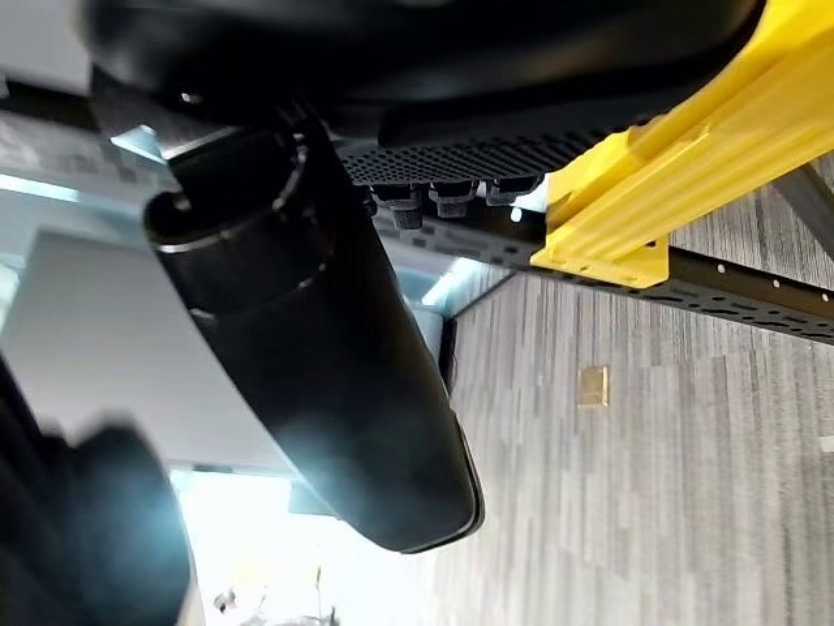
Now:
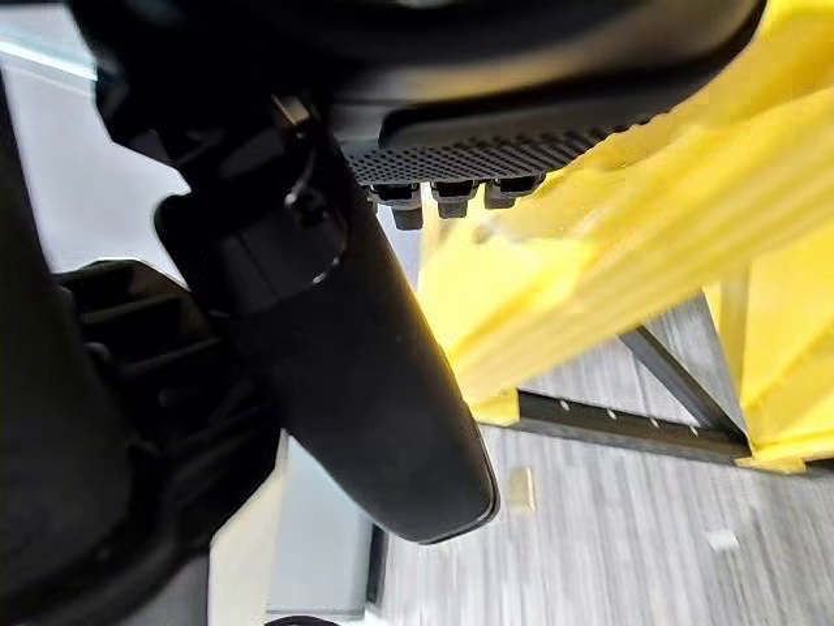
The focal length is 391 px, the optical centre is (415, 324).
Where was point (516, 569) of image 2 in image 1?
[580, 459]
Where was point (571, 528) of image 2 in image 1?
[648, 425]
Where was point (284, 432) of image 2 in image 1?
on the gripper
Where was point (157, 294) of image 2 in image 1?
moved
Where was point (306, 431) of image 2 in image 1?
on the gripper
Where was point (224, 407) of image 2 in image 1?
moved
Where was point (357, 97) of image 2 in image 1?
on the gripper
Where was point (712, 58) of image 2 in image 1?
on the gripper
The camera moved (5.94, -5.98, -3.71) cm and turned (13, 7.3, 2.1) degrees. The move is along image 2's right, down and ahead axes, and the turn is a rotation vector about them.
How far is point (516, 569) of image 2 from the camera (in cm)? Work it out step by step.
In image 1: (580, 459)
Lens distortion: small
With the camera's turn undone = (580, 459) rotated by (-13, -7.3, -2.1) degrees = (545, 553)
Disparity in x = 545 - 516 = 29 px
Pixels from centre = 545 - 415 = 130 px
Depth = (focal length * move right - pixels from centre * move ahead) / disparity = (391 * 5.94 - 130 * (-3.71)) / 29 = (2322.54 - (-482.3)) / 29 = 2804.84 / 29 = 96.7 cm
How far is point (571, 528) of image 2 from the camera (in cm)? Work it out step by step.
In image 1: (648, 425)
Lens distortion: small
With the camera's turn undone = (648, 425) rotated by (-13, -7.3, -2.1) degrees = (606, 508)
Disparity in x = 606 - 571 = 35 px
Pixels from centre = 606 - 415 = 191 px
Depth = (focal length * move right - pixels from centre * move ahead) / disparity = (391 * 5.94 - 191 * (-3.71)) / 35 = (2322.54 - (-708.61)) / 35 = 3031.15 / 35 = 86.6 cm
